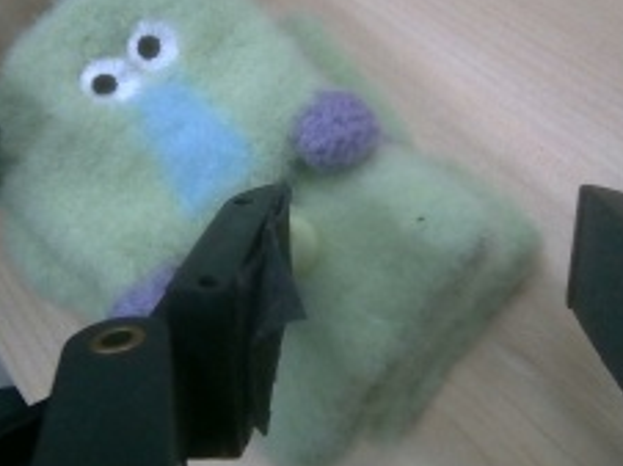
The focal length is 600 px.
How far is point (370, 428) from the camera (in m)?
0.131
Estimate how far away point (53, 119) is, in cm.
11.4
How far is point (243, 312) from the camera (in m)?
0.069
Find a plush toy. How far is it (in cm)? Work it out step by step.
Location: (169, 103)
Endpoints: (20, 39), (447, 369)
Apparent size = sqrt((447 - 20)^2 + (369 - 39)^2) = 540 px
Physical size ≈ 11.0 cm
Distance from the camera = focal length * physical size / apparent size = 600 * 11.0 / 540 = 12.2 cm
